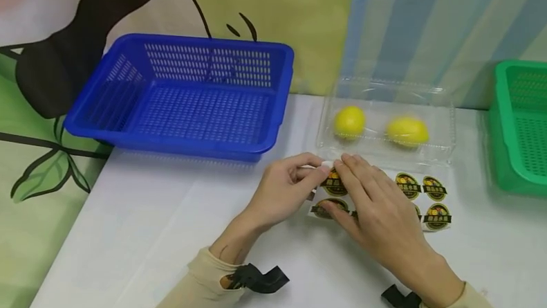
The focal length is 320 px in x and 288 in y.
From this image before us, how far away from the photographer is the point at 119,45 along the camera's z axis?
640mm

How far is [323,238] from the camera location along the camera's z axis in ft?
1.628

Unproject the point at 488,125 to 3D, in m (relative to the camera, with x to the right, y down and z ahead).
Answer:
(0.409, -0.061, 0.608)

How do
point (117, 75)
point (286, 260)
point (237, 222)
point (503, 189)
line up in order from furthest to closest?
point (117, 75) > point (503, 189) > point (286, 260) > point (237, 222)

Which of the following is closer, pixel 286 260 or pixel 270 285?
pixel 270 285

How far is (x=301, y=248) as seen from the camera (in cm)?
49.4

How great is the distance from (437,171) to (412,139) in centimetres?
7.7

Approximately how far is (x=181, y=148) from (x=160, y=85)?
7.75 inches

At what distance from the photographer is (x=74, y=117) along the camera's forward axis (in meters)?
0.550

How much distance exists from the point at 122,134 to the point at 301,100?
355 millimetres

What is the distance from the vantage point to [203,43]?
0.646 m

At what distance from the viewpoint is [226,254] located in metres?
0.377

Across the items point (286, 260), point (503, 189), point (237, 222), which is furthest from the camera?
point (503, 189)

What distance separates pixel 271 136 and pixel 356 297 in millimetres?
290

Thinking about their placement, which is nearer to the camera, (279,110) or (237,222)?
(237,222)

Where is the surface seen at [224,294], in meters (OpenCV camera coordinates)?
(-0.059, 0.187, 0.379)

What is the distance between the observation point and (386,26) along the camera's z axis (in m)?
0.517

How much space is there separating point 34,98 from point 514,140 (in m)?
0.721

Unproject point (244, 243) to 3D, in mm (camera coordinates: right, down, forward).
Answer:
(-35, 119, 383)

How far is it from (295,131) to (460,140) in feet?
1.010

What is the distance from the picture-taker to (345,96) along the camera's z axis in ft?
2.099

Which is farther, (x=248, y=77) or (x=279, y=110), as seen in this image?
(x=248, y=77)

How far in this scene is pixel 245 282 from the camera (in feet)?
1.266
